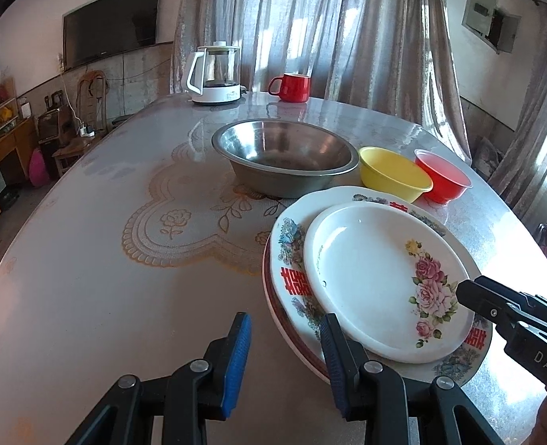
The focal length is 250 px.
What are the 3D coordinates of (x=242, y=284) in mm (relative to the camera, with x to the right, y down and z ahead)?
(-24, 48, 185)

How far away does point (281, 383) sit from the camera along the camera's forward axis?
0.129 metres

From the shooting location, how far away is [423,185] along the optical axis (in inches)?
11.63

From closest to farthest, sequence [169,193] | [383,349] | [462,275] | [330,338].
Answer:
1. [330,338]
2. [383,349]
3. [462,275]
4. [169,193]

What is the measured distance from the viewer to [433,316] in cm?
15.2

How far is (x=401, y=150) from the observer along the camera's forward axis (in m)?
0.486

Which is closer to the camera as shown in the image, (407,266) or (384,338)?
(384,338)

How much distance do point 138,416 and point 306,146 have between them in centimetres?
33.1

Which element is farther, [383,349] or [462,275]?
[462,275]

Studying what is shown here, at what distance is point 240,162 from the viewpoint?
0.226m

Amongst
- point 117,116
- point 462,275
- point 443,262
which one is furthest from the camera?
point 117,116

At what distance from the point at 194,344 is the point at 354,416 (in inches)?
4.74

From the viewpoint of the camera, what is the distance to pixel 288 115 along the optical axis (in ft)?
1.793

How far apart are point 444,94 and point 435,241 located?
6.474ft

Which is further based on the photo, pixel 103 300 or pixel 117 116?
pixel 117 116

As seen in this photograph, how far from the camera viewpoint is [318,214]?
20.1 centimetres

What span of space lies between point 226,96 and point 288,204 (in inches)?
17.75

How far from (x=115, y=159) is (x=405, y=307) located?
43.8 cm

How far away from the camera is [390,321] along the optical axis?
0.491ft

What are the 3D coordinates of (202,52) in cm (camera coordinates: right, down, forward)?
(-17.4, -42.2, 47.5)

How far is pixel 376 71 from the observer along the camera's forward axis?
1.404 m

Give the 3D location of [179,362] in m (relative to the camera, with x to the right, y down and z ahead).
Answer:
(-0.063, 0.089, 0.132)

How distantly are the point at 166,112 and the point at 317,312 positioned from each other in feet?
1.955
